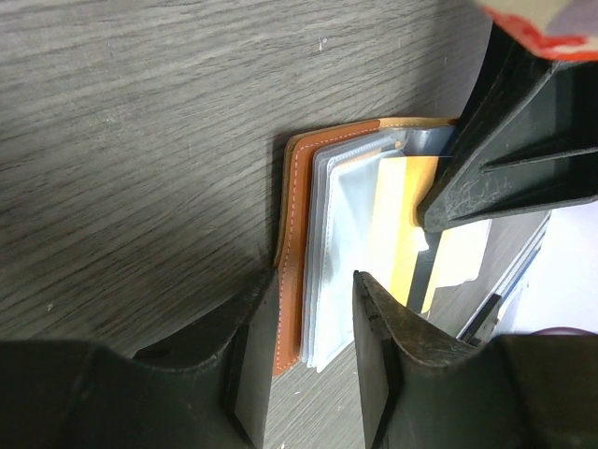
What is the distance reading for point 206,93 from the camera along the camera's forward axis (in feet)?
0.351

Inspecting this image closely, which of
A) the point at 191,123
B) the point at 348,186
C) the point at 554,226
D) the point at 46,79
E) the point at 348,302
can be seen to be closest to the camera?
the point at 46,79

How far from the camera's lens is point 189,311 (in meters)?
0.129

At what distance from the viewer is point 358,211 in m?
0.159

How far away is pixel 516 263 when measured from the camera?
0.519 meters

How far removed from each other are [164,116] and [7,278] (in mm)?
49

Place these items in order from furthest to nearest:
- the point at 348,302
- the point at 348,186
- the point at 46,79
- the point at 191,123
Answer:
the point at 348,302, the point at 348,186, the point at 191,123, the point at 46,79

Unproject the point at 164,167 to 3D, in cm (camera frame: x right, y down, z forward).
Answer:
(-3.4, -1.5, 10.6)

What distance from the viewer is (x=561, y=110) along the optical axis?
0.166 metres

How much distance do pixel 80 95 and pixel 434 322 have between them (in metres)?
0.312

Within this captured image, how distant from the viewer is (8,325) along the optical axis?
9.1cm

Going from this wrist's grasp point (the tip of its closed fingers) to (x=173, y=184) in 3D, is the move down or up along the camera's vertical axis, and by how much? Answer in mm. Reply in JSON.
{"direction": "up", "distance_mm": 29}

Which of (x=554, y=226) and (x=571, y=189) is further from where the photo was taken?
(x=554, y=226)

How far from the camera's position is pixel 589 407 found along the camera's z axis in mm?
29

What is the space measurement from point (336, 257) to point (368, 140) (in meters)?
0.047

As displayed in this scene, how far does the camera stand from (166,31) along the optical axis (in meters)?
0.094

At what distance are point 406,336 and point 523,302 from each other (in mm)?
712

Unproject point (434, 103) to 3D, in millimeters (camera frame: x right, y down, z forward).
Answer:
(69, -62, 202)

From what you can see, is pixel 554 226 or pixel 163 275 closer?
pixel 163 275

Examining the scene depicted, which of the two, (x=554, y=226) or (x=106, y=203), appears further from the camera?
(x=554, y=226)

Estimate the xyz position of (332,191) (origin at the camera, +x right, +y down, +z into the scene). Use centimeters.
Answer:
(1.2, -1.2, 14.3)

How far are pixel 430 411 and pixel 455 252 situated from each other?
0.177 meters

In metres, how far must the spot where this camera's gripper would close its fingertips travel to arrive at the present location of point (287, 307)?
0.020

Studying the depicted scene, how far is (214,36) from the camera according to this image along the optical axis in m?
0.103

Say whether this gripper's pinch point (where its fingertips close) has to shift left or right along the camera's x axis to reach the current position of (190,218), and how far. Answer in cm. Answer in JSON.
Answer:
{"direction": "left", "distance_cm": 3.6}

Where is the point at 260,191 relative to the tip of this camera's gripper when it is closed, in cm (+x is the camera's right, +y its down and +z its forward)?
(-1.8, -3.0, -1.6)

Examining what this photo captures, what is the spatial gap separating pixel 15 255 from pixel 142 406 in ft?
0.204
